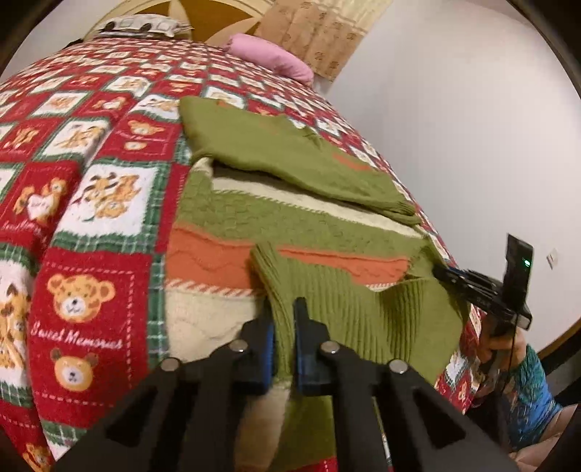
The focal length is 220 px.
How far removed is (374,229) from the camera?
251 millimetres

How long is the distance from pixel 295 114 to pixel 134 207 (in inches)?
17.60

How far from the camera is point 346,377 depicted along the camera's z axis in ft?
0.204

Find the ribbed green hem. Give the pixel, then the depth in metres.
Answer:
(327, 301), 0.134 metres

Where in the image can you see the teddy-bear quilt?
(91, 203)

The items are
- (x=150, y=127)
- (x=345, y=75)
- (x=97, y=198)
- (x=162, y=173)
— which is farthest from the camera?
(x=345, y=75)

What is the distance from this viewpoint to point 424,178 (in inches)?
53.80

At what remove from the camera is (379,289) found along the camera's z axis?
0.182 m

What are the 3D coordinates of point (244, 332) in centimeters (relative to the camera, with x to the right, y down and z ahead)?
(-1.7, 3.7, 9.2)

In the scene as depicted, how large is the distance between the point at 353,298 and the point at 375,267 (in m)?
0.074

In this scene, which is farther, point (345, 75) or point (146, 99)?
point (345, 75)

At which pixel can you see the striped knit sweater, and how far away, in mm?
(254,225), 154 mm

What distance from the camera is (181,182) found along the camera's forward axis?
157 millimetres

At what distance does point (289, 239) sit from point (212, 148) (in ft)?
0.315

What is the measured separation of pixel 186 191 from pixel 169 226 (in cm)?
2.4

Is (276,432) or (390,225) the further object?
(390,225)

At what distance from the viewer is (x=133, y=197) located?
4.95 inches

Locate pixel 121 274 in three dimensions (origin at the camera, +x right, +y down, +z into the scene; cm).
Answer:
(-8.6, 1.4, 9.5)

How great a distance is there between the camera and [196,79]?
0.352m

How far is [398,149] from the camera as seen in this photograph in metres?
1.548
